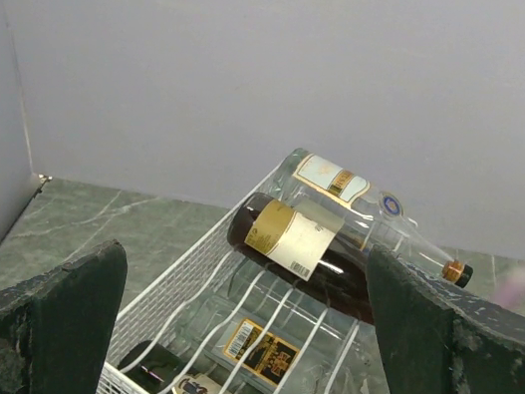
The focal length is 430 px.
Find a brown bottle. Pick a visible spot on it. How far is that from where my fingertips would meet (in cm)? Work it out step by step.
Where the fingertips would meet: pixel (245, 250), depth: about 14.9 cm
Brown bottle: pixel (309, 254), depth: about 46.6 cm
Forward = object depth - fingertip depth = 46.6 - 14.9 = 31.7 cm
Right of the fingertips: about 5.6 cm
Down from the fingertips: about 4.2 cm
Distance = sqrt(forward^2 + right^2 + down^2) = sqrt(31.7^2 + 5.6^2 + 4.2^2) = 32.5 cm
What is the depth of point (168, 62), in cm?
59.3
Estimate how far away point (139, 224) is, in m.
0.667
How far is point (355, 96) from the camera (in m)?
0.604
